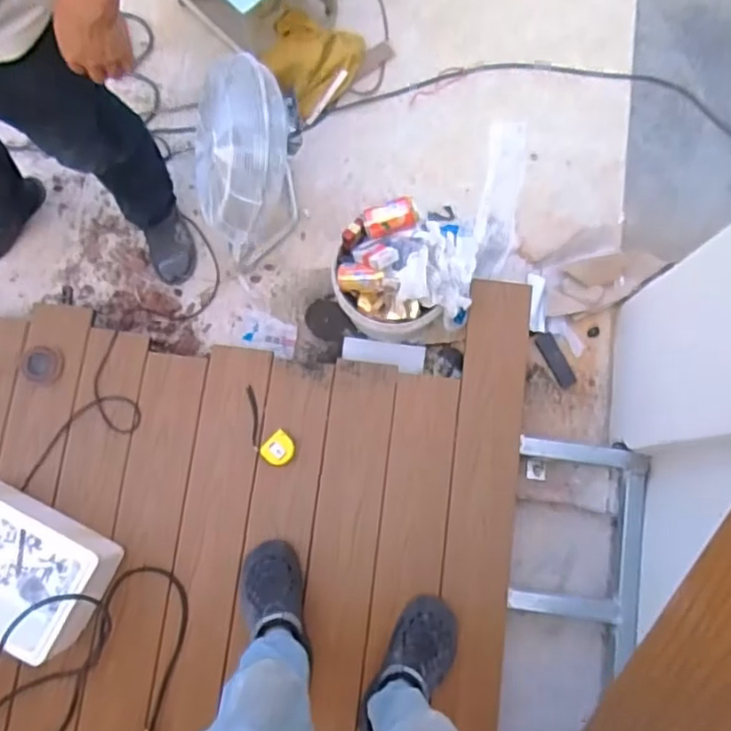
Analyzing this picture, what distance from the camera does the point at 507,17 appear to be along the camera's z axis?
1.668 metres

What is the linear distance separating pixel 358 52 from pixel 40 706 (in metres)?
1.623

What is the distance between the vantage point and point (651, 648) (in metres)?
0.395

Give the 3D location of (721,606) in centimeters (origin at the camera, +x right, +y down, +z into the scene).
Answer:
(18.1, 12.2, 32.4)

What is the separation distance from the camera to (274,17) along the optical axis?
156.1cm

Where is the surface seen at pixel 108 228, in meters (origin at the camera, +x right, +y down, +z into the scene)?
(-0.648, -0.346, 1.606)

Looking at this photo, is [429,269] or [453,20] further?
[453,20]

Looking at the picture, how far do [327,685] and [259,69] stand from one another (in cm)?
121.8

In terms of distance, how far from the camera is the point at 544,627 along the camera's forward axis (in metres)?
1.398

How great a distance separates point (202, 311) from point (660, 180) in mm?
1181

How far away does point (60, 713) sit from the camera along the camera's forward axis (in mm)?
1275

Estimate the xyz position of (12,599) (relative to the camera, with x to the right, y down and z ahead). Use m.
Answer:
(-0.742, 0.492, 1.339)

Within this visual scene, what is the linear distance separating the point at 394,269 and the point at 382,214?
121 millimetres

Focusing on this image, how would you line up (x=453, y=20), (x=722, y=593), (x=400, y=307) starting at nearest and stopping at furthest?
(x=722, y=593) → (x=400, y=307) → (x=453, y=20)

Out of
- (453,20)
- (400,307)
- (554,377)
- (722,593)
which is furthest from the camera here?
(453,20)

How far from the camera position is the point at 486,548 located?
52.76 inches

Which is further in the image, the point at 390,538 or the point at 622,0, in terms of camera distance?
the point at 622,0

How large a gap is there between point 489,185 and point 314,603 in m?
1.060

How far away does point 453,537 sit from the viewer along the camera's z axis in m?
1.349

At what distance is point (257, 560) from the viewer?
129.2cm

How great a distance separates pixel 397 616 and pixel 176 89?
1406 millimetres

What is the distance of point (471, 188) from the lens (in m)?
1.592

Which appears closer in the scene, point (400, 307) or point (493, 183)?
point (400, 307)
